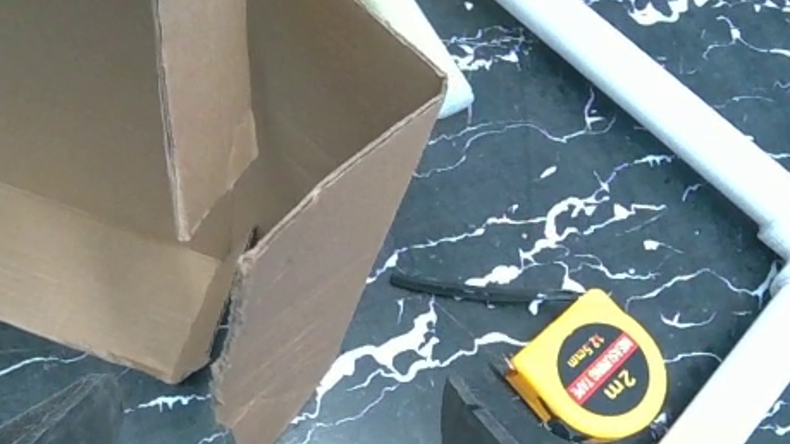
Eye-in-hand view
With the camera held level facing north, which way from centre lies the box @ 37,112, east or west? west
To grab the box @ 37,112, should the gripper move toward the left or right side of the image? left
